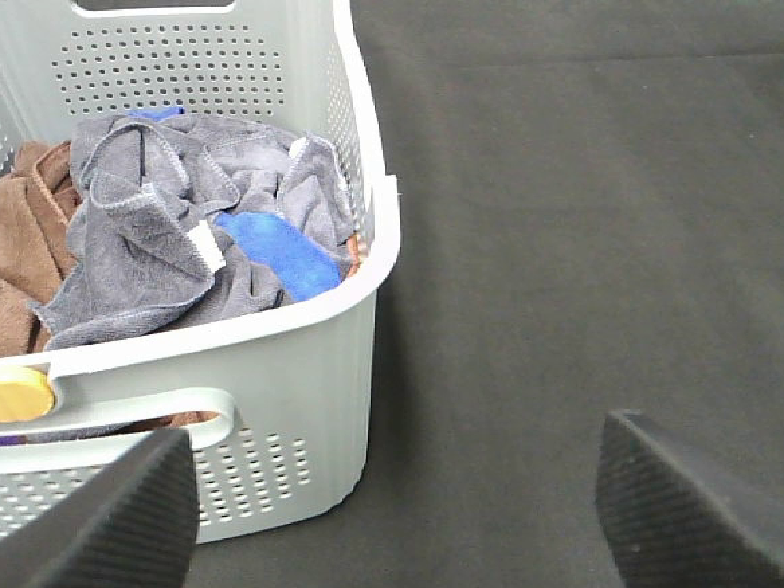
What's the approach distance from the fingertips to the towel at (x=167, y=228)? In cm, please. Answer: 24 cm in the pointing direction.
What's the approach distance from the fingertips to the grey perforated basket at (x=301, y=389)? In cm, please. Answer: 13 cm in the pointing direction.
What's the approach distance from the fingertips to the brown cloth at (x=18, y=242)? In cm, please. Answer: 29 cm in the pointing direction.
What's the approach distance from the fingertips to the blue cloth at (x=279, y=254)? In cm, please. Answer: 30 cm in the pointing direction.
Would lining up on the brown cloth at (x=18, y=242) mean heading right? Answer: no
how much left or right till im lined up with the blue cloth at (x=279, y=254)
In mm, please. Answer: Best guess: 66 mm to the left.
